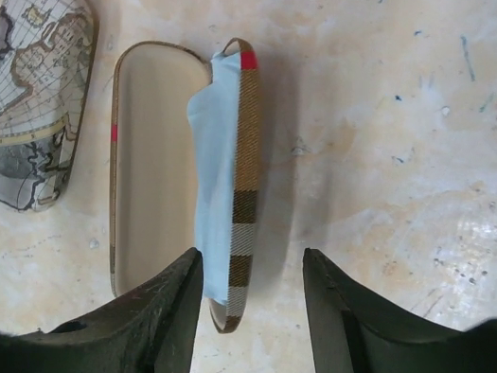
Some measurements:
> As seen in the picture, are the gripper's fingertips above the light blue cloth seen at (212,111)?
No.
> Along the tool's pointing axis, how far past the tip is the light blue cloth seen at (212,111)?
I'd say 107 millimeters.
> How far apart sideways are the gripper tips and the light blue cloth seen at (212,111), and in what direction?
From here, 27 millimeters left.
